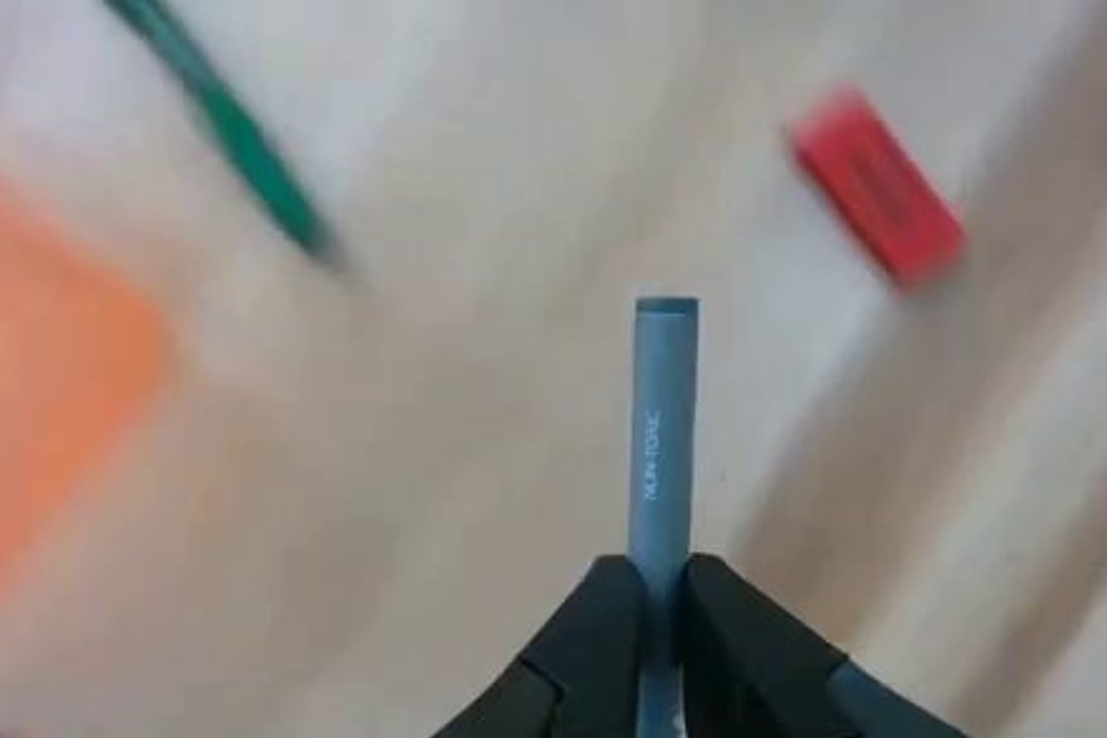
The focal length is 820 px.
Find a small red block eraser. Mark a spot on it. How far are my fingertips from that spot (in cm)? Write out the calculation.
Where the fingertips would meet: pixel (665, 601), depth ≈ 11.0 cm
Small red block eraser: pixel (877, 189), depth ≈ 21.4 cm
Forward = object depth − fingertip depth = 21.4 − 11.0 = 10.4 cm
Right of the fingertips ≈ 6.6 cm
Down from the fingertips ≈ -9.0 cm
Distance = √(forward² + right² + down²) = √(10.4² + 6.6² + (-9.0)²) = 15.3 cm
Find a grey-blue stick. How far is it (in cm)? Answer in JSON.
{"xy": [666, 315], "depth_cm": 9.4}
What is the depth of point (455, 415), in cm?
21.3
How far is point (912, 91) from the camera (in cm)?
21.5
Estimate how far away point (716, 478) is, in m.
0.21
